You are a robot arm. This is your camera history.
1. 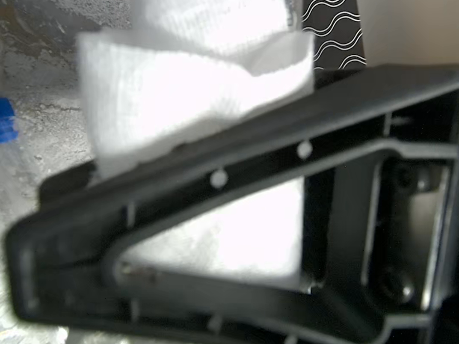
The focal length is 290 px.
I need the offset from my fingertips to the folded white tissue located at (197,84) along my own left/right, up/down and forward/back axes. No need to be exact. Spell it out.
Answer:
Left sixteen millimetres, up seventy-two millimetres, back three millimetres.
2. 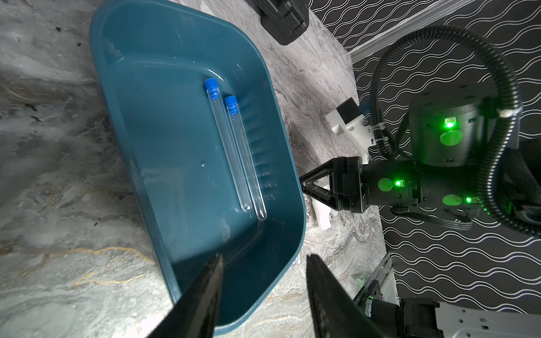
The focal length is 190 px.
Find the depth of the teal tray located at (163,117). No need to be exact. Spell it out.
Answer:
One hundred ninety-one millimetres.
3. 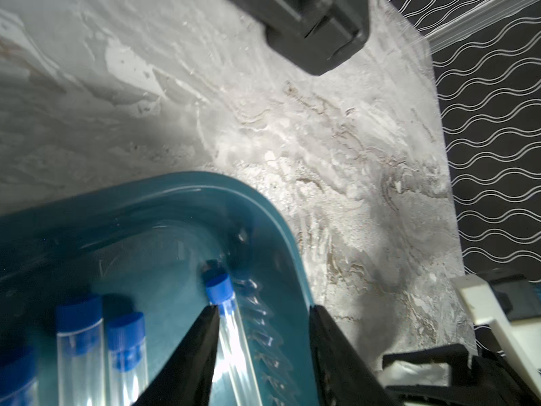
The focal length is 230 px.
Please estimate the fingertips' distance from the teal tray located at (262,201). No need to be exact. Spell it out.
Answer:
Forty-seven millimetres.
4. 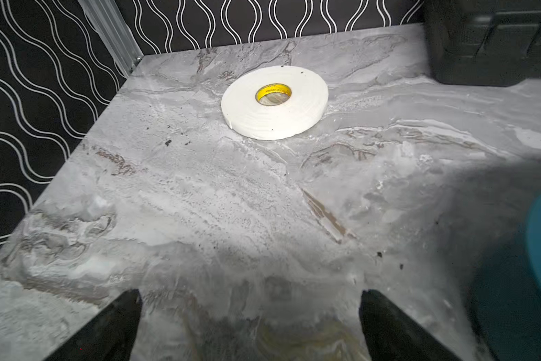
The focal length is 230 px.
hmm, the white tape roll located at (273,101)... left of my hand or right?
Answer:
Right.
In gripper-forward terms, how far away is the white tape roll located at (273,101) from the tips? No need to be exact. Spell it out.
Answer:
Two hundred twenty millimetres.
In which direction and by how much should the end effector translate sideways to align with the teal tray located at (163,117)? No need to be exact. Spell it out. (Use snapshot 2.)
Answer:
Left one hundred three millimetres.
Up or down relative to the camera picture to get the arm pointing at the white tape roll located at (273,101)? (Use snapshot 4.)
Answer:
Up.
